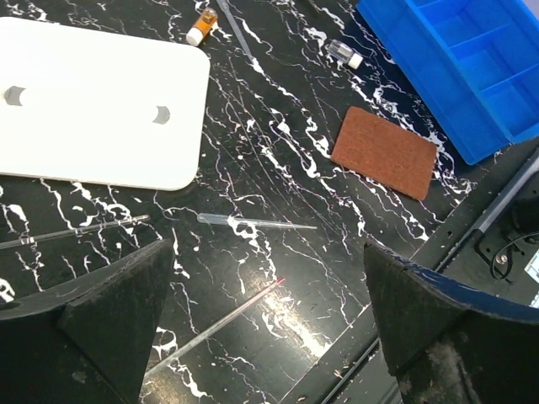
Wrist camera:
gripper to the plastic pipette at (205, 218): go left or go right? Left.
